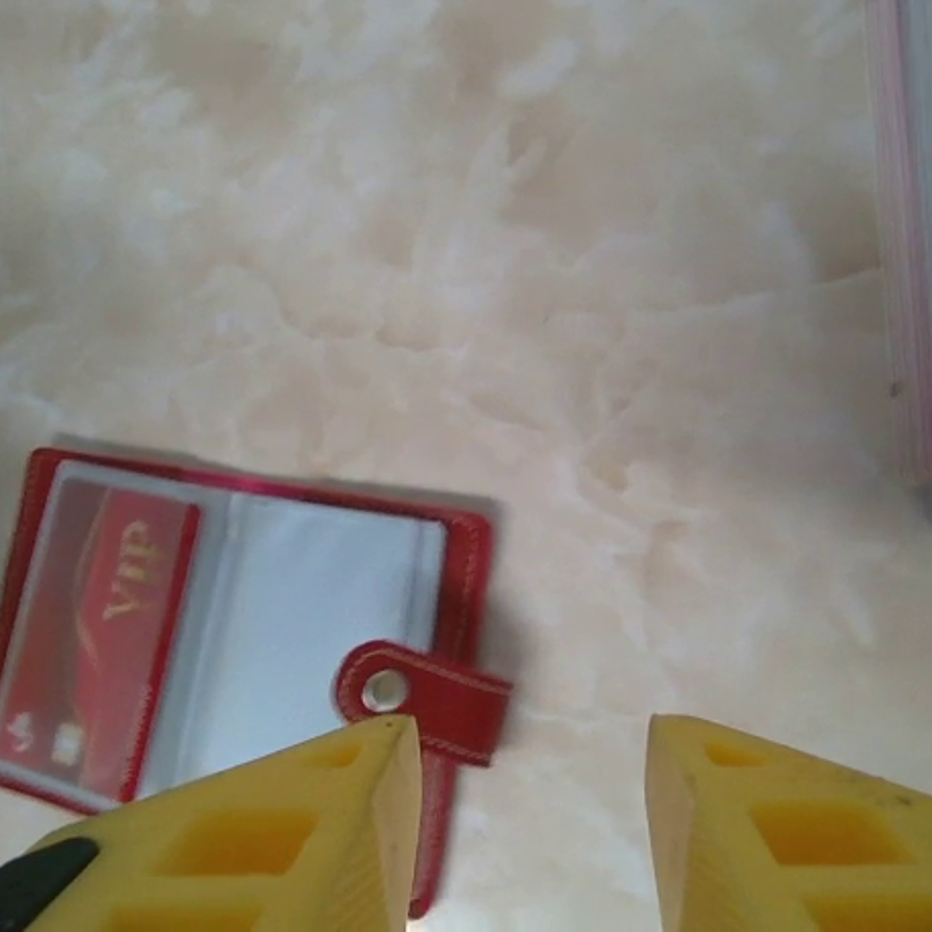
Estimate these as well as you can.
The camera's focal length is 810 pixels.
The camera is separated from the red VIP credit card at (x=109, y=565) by 23.6 cm.
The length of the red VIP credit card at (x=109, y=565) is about 8.6 cm.
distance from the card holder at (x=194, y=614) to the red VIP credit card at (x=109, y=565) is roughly 3.2 cm
